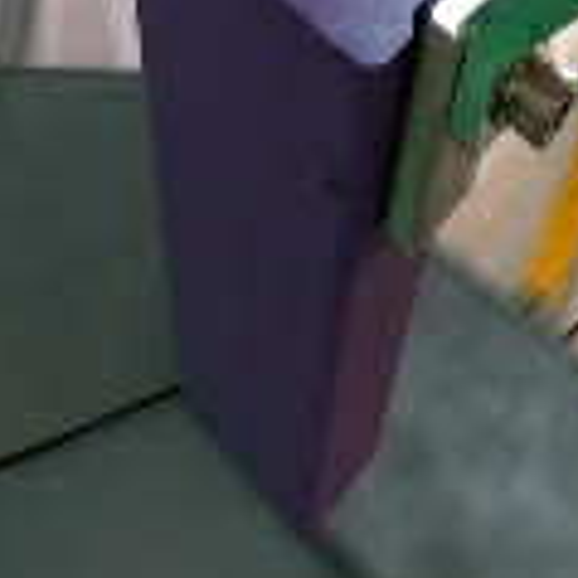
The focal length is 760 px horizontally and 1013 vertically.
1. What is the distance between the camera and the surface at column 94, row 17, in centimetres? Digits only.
102.5
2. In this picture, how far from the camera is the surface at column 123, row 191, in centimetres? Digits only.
61.8
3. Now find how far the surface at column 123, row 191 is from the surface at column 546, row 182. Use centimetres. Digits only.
36.8
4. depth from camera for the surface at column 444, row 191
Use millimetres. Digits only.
121
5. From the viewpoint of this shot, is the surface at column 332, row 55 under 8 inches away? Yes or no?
Yes.
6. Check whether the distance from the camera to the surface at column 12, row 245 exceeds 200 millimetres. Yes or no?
Yes.
